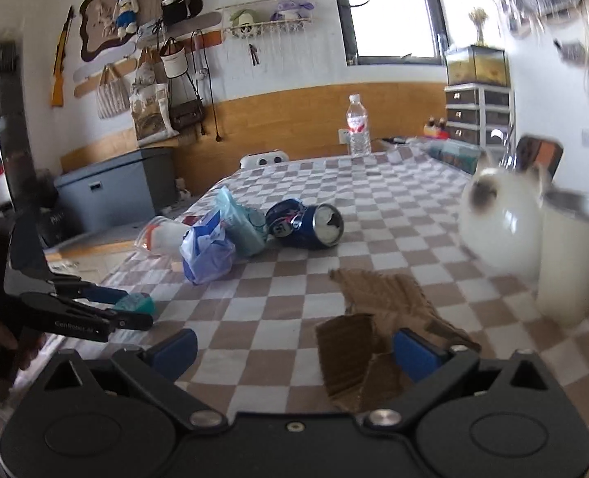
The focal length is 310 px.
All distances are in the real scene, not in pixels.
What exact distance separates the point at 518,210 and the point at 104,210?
6.048ft

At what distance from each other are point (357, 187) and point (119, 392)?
0.64 meters

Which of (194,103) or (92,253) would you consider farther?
(194,103)

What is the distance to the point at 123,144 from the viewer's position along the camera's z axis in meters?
1.74

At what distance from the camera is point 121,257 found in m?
1.40

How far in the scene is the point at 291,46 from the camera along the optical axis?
1491mm

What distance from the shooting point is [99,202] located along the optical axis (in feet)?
4.92

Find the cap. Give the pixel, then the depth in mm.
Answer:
(138, 303), 289 mm

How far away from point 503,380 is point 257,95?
5.879 ft

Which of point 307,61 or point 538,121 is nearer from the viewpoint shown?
point 538,121

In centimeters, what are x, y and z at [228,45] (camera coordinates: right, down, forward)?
(-38.5, -113.6, 149.2)

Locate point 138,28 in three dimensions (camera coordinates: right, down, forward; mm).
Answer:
(-997, -1367, 1417)

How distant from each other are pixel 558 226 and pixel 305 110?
1638mm

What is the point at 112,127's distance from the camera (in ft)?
5.57

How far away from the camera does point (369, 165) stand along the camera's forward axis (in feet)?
2.77

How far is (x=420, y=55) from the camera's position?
4.974 feet

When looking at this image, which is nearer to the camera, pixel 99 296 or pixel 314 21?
pixel 99 296

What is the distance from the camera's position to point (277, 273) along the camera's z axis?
0.35 m
